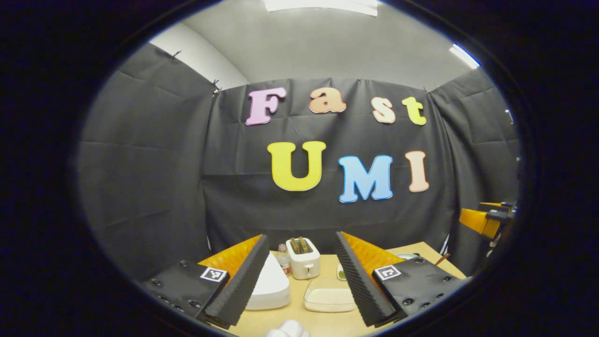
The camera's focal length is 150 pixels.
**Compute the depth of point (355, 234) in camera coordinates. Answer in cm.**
67.1 centimetres

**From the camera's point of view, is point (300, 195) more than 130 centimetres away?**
no

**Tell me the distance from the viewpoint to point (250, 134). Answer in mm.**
776 millimetres

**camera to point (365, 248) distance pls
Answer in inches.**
3.9 inches

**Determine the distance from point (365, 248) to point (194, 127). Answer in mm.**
1074 millimetres

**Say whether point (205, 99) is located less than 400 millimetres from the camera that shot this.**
no

